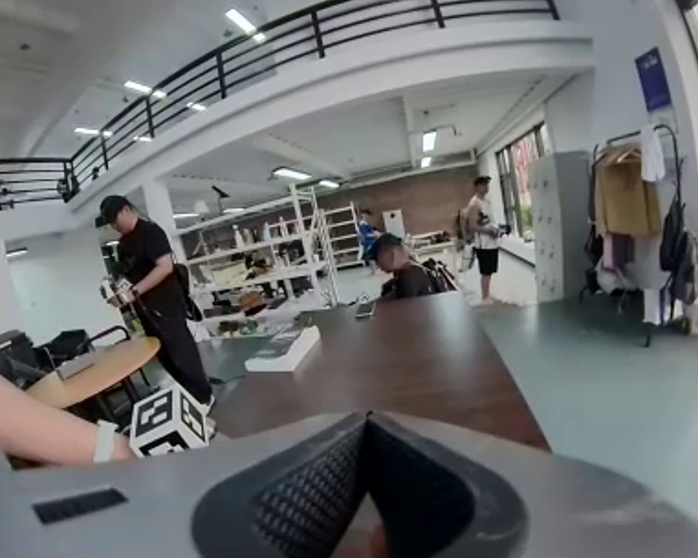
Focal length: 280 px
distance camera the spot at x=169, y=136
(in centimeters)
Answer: Around 295.8 cm.
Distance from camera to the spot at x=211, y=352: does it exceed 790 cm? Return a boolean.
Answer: False
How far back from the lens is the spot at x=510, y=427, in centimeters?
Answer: The camera is 44.8 cm from the spot at x=510, y=427.
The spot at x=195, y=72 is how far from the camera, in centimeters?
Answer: Close to 295.9 cm.
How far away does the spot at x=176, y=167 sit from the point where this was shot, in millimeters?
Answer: It's roughly 3185 mm from the lens.
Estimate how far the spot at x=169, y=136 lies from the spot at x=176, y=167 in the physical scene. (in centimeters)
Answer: It comes to 40.9 cm.
